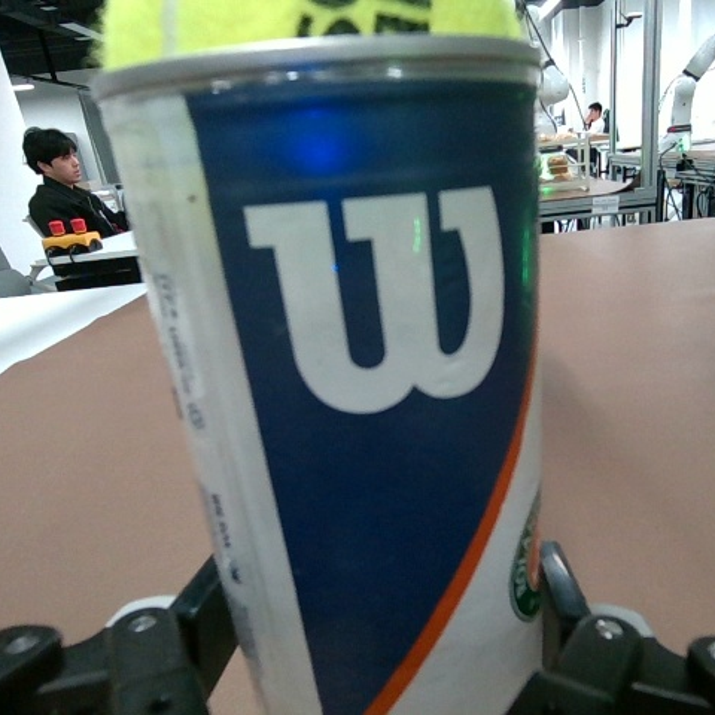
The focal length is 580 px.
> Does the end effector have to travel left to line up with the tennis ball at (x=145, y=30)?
yes
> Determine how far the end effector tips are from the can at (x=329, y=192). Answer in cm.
12.3 centimetres
